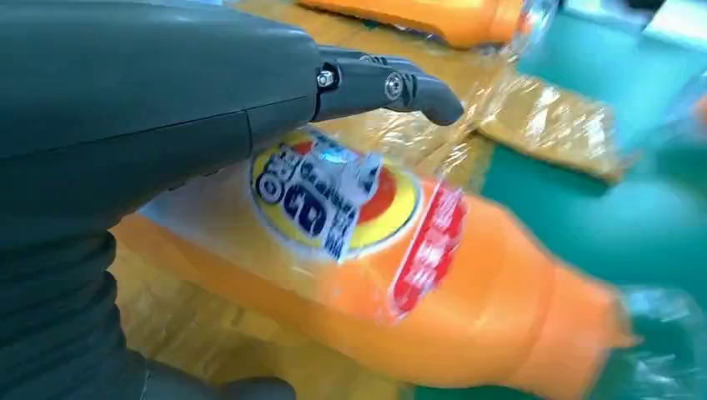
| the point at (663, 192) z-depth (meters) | 0.272 |
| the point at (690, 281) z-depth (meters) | 0.211 |
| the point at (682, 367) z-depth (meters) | 0.170 |
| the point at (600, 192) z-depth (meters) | 0.263 |
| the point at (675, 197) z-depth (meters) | 0.270 |
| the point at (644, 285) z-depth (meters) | 0.204 |
